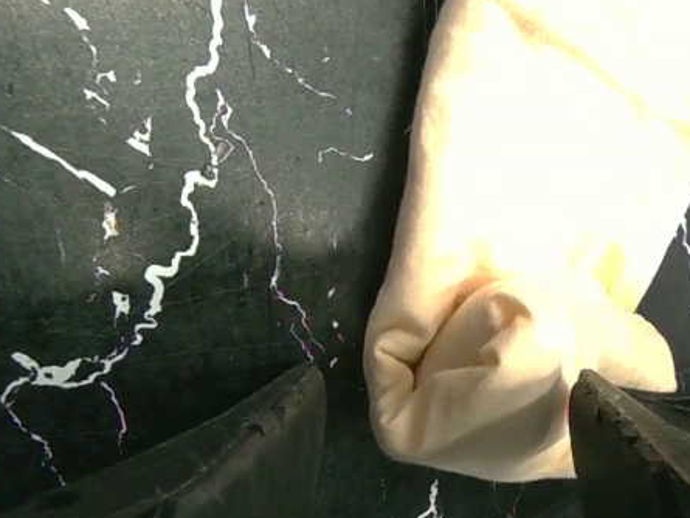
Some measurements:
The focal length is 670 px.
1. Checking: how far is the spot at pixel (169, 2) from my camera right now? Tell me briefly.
From where the picture was taken, the spot at pixel (169, 2) is about 12.0 cm away.
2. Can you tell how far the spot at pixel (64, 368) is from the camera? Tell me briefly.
The spot at pixel (64, 368) has a depth from the camera of 12.5 cm.
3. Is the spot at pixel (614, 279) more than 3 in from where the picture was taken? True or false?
True
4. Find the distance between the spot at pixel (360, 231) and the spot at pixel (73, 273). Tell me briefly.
Going straight from the spot at pixel (360, 231) to the spot at pixel (73, 273) covers 5.7 cm.
